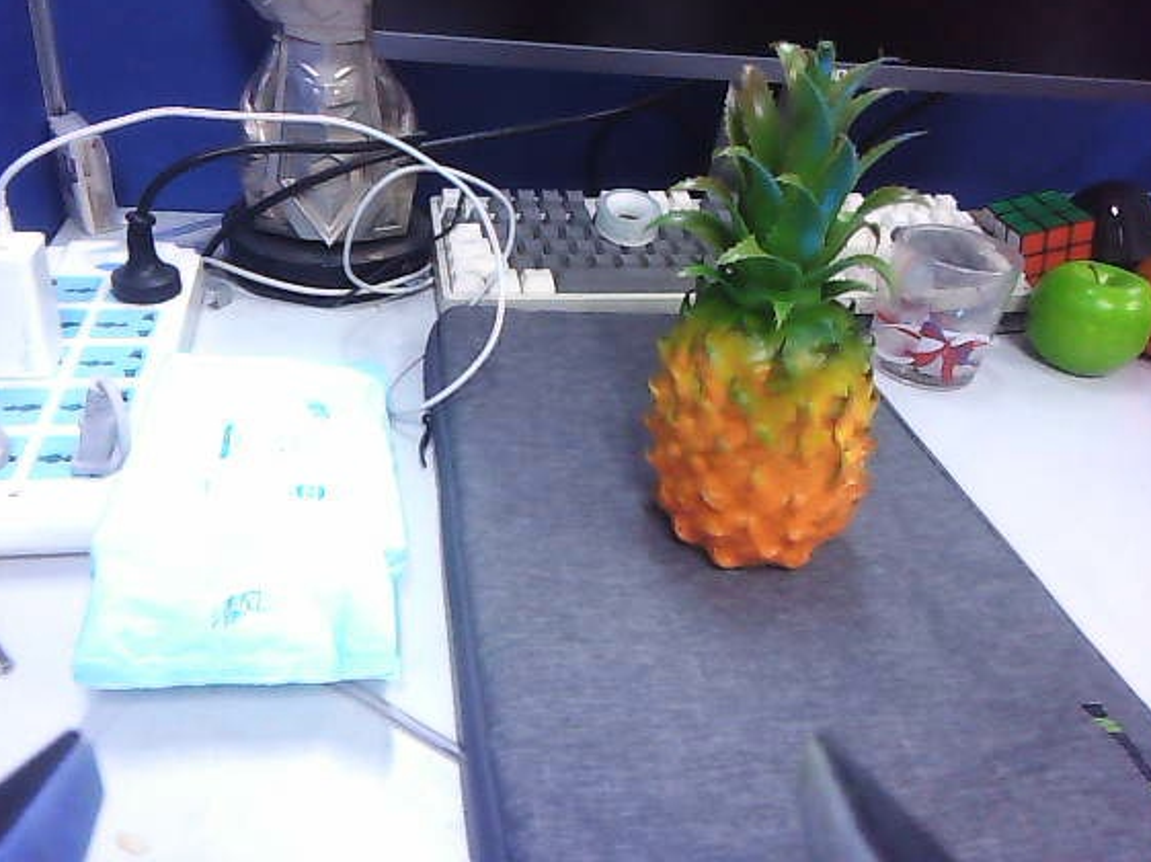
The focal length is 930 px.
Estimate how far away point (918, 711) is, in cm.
36.2
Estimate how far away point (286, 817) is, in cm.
32.2
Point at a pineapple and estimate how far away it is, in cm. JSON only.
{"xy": [766, 399], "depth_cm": 37.6}
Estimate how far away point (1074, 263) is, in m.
0.67
